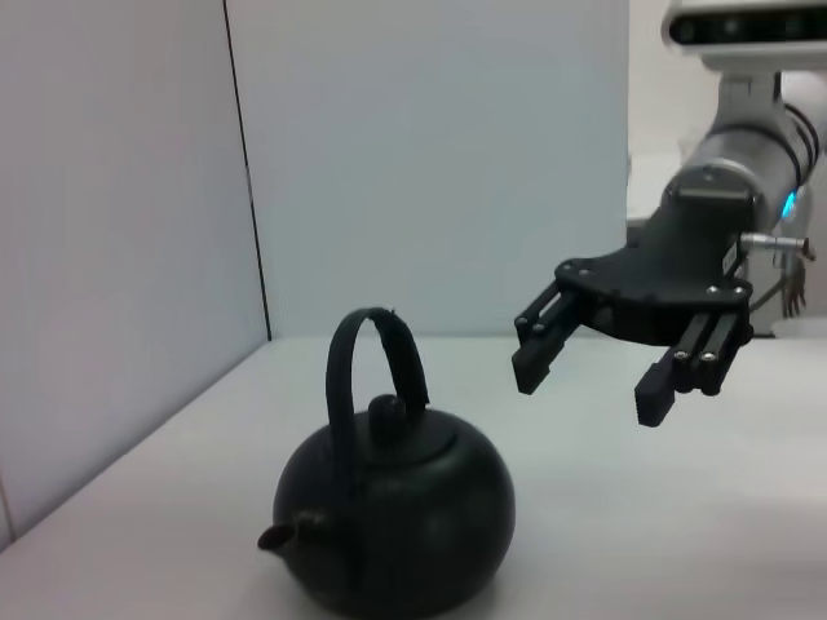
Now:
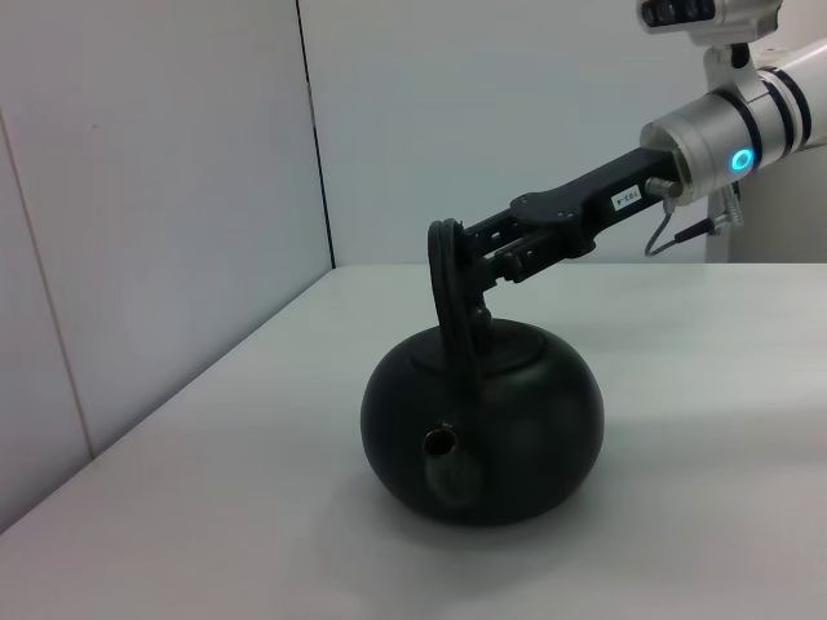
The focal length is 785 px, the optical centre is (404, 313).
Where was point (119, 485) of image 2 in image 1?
[39, 567]
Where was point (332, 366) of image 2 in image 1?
[263, 441]
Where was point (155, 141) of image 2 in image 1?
[89, 220]
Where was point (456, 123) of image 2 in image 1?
[389, 202]
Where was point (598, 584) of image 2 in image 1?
out of view
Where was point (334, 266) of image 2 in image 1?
[270, 338]
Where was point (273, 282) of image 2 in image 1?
[206, 355]
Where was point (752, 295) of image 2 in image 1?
hidden
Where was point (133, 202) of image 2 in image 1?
[64, 279]
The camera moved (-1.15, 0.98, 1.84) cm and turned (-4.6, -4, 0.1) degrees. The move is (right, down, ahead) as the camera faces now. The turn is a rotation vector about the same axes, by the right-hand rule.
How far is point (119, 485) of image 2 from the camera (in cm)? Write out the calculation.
Match in image 1: (39, 567)
Lens distortion: small
Corrected for the turn = (39, 567) rotated by (4.6, 4, -0.1) degrees = (111, 493)
Shift in x = 111 - 119 = -8 px, too small to triangulate
Depth by eye ≈ 50.9 cm
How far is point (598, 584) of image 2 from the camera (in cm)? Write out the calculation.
Match in image 1: out of view, so can't triangulate
Depth by eye ≈ 37.3 cm
